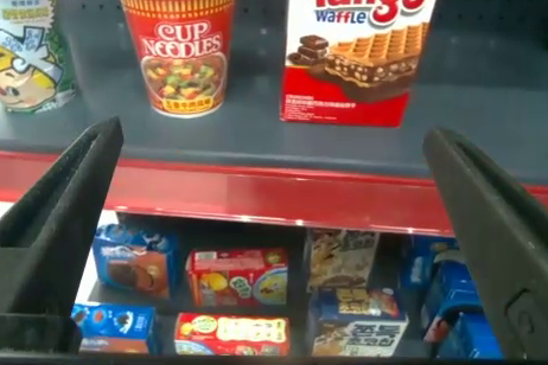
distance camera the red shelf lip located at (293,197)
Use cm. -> Roughly 27.8cm from the viewpoint.
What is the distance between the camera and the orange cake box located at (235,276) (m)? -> 0.596m or so.
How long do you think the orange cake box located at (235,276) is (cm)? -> That's around 15.1cm.
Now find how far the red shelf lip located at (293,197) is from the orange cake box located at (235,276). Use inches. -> Straight line: 14.1in.
